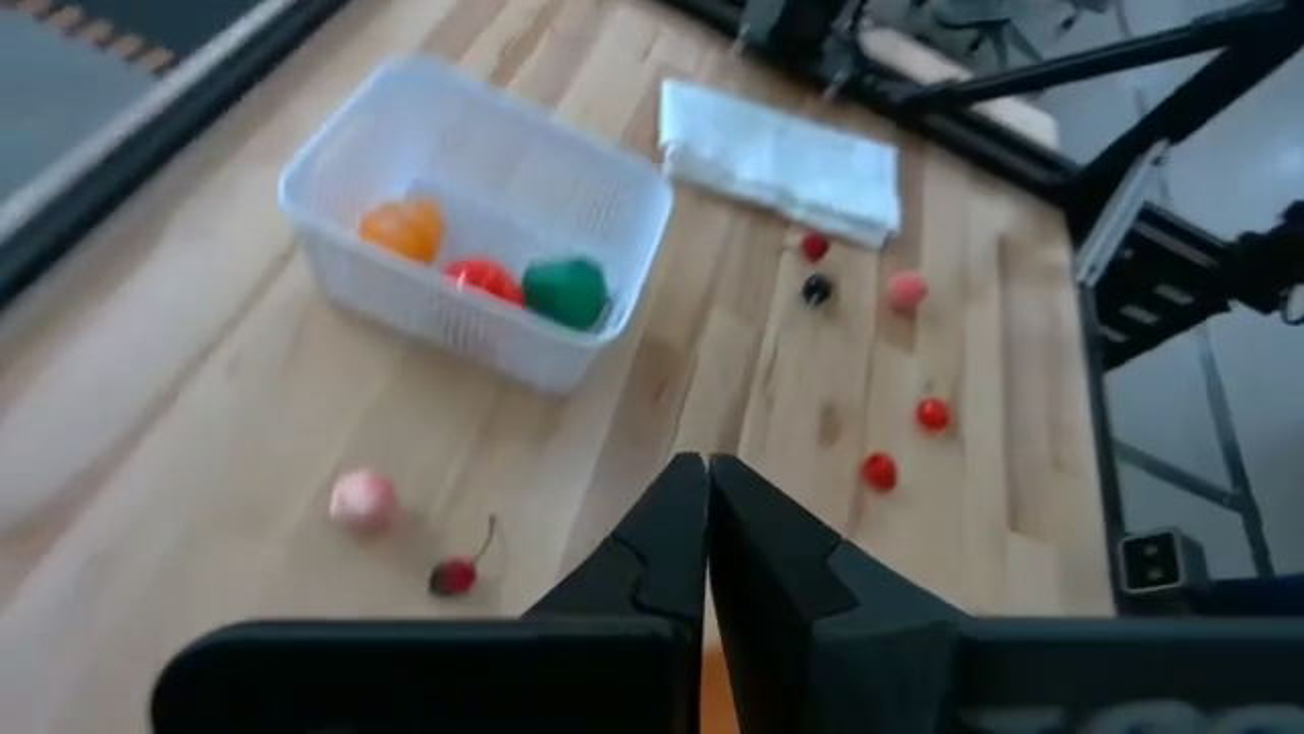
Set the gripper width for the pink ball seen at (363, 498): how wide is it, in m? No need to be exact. 0.03 meters
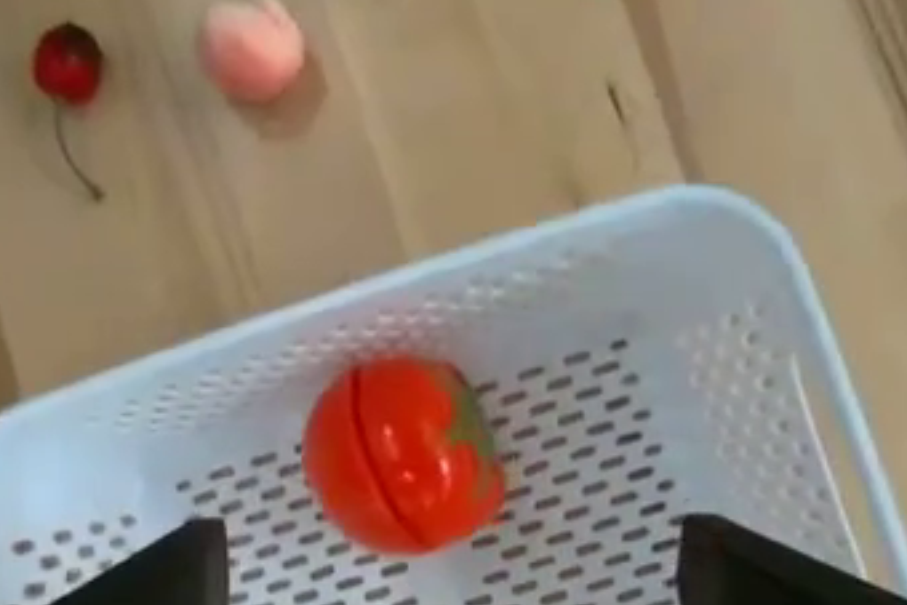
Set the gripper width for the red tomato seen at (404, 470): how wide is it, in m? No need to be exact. 0.05 meters
